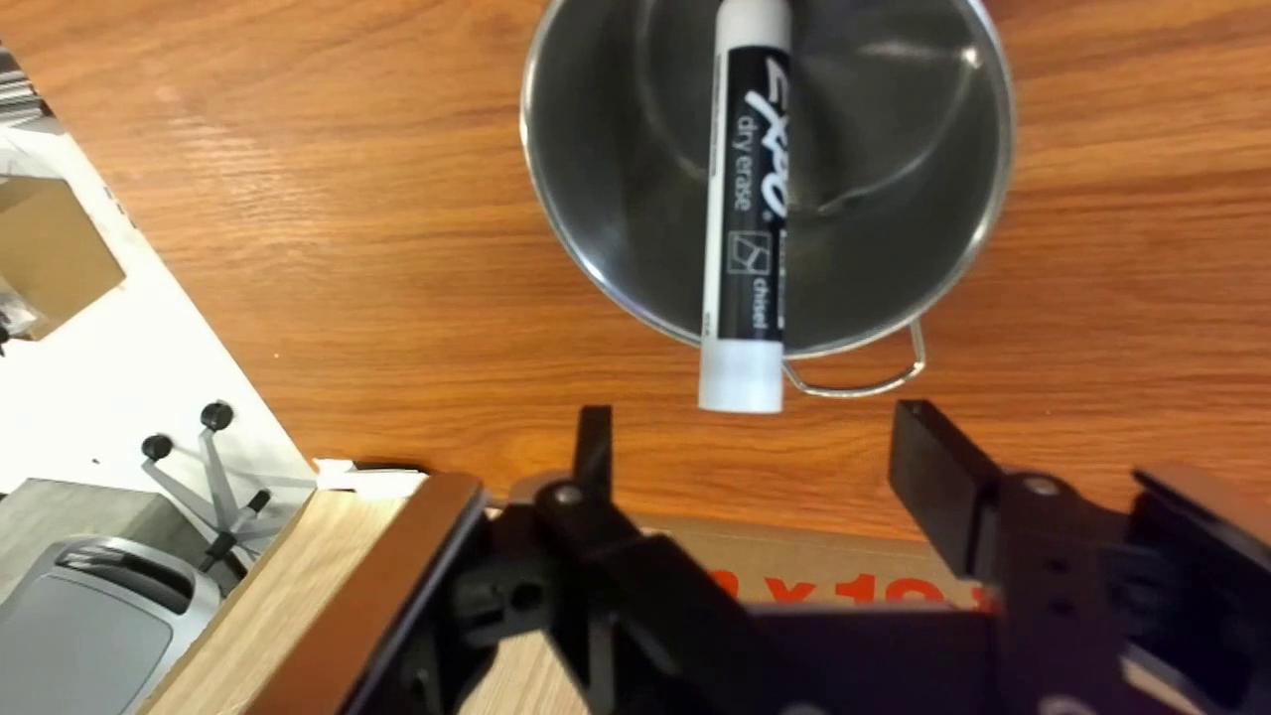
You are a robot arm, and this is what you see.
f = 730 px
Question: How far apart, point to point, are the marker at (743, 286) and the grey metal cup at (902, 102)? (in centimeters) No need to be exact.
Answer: 7

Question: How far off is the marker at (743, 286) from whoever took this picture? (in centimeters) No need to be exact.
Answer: 16

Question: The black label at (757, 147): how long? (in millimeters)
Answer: 67

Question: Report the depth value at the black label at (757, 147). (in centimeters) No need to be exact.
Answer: 16

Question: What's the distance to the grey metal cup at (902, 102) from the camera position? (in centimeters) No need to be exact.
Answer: 19

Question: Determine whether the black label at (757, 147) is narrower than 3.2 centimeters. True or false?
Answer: True

